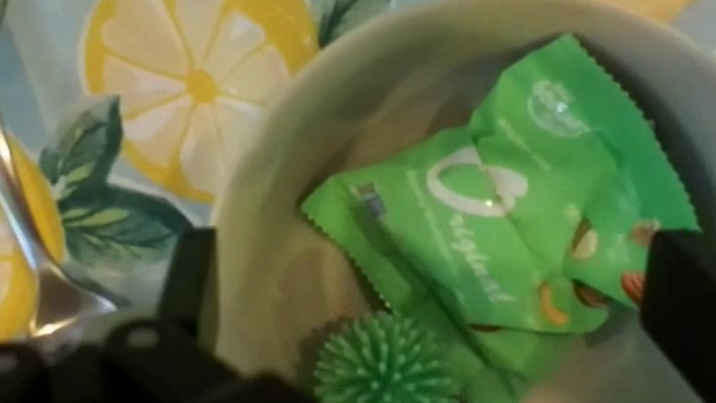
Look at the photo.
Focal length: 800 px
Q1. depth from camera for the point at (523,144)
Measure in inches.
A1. Approx. 8.5 inches

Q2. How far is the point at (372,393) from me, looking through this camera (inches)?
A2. Approx. 8.9 inches

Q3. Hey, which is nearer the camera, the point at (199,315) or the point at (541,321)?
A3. The point at (199,315)

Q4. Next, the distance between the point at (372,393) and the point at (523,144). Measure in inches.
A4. Approx. 3.2 inches

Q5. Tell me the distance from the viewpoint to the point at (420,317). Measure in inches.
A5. Approx. 9.3 inches

